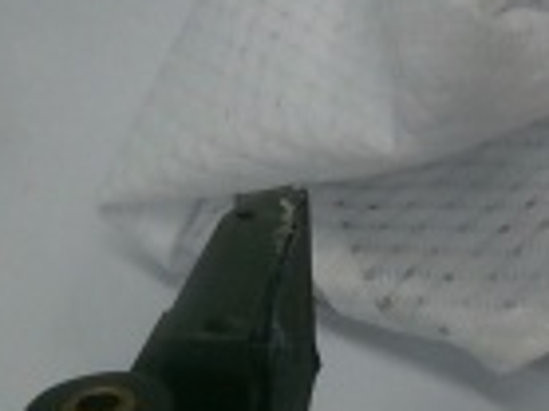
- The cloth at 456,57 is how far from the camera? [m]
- 0.139 meters
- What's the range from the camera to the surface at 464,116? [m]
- 0.146 meters
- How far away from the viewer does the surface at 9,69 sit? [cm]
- 26.4 centimeters
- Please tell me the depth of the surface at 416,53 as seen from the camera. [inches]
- 5.7 inches
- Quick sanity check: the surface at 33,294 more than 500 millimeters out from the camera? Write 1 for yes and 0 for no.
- 0
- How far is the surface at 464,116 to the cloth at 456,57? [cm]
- 1.2 centimeters
